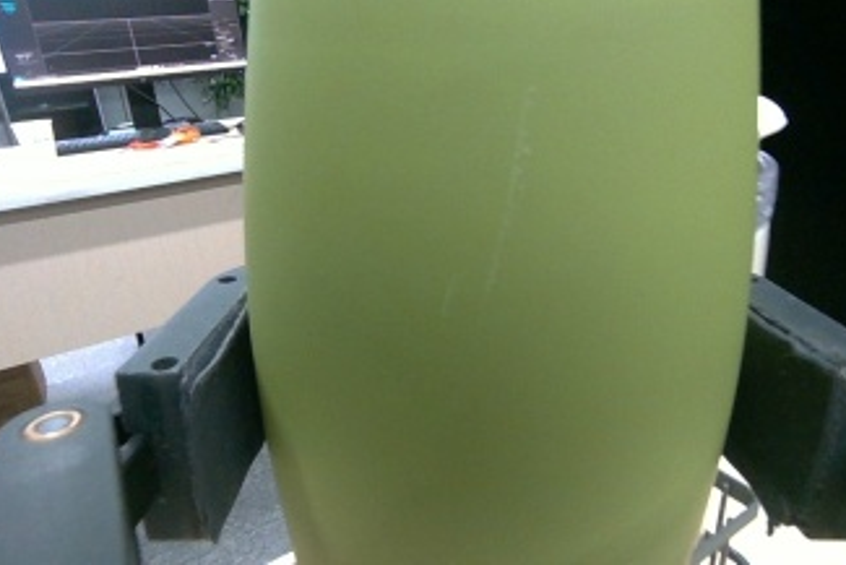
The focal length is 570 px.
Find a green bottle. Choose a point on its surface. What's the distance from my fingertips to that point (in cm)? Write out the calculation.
Where the fingertips would meet: at (482, 290), depth: about 11.4 cm
Green bottle: at (501, 87), depth: about 5.2 cm
Forward = object depth - fingertip depth = 5.2 - 11.4 = -6.2 cm
Right of the fingertips: about -0.3 cm
Down from the fingertips: about -2.3 cm
Distance = sqrt(forward^2 + right^2 + down^2) = sqrt((-6.2)^2 + (-0.3)^2 + (-2.3)^2) = 6.6 cm
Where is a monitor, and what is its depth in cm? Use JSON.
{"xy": [115, 11], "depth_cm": 141.5}
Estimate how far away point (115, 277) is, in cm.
129.9
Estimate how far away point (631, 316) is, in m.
0.059
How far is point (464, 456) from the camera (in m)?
0.063
